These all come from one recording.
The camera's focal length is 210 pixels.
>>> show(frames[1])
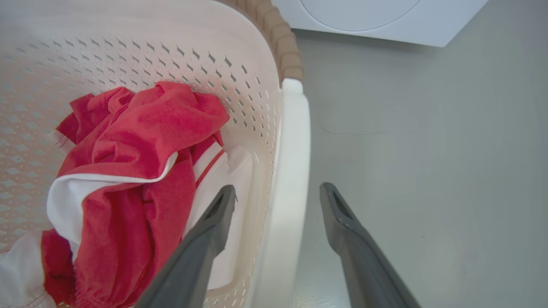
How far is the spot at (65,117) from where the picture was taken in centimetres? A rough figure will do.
21 cm.
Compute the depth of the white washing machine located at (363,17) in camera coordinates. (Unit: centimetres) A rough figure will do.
17 cm.
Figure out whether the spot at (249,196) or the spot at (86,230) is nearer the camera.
The spot at (86,230).
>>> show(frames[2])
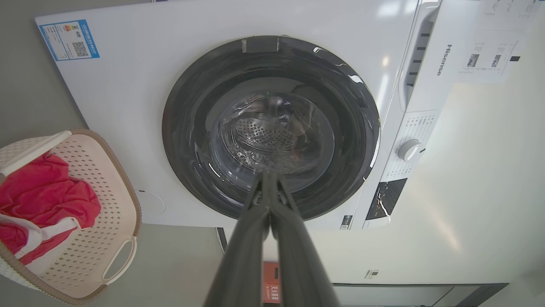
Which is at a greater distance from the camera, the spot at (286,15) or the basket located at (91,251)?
The basket located at (91,251).
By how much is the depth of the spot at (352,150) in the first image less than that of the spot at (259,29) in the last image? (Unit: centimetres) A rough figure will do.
13 cm.
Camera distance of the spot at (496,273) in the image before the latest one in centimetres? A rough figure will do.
19 cm.
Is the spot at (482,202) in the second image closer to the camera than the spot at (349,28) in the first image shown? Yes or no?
No.
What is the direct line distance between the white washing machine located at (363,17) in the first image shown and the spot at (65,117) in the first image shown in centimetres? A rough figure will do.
30 cm.
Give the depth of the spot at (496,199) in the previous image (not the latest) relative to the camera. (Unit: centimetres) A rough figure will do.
21 cm.
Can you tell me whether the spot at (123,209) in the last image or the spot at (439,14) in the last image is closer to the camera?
The spot at (439,14) in the last image.
